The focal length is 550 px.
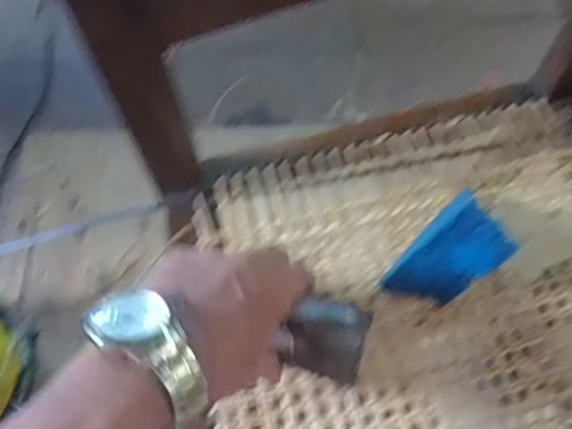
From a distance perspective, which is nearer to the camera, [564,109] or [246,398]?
[246,398]

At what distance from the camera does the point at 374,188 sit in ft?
1.66

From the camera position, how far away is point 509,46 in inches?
38.40

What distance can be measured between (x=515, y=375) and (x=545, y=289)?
0.08 m

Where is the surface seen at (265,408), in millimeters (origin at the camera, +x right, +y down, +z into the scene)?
(-15, 147, 419)

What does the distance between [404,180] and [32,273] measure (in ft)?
2.26

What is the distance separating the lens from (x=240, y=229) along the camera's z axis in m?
0.49

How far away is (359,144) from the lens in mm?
537

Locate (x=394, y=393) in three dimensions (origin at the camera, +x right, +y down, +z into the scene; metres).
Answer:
(0.083, 0.137, 0.427)

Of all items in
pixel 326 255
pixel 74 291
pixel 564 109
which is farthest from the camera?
pixel 74 291

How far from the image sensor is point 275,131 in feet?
3.60

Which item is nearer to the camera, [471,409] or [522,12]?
[471,409]

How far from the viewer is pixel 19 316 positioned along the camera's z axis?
0.90m

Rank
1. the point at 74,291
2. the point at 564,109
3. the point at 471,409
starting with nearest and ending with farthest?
the point at 471,409 < the point at 564,109 < the point at 74,291

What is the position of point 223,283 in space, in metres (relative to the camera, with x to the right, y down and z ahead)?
(-0.035, 0.039, 0.313)

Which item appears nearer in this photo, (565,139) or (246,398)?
(246,398)

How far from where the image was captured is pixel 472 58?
1014mm

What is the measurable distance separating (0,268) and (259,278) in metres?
0.75

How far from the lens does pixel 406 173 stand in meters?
0.51

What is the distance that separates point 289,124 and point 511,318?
71.6 cm

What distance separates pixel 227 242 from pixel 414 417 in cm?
20.9

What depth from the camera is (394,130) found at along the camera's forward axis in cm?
53.9

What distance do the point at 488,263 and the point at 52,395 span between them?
12.73 inches
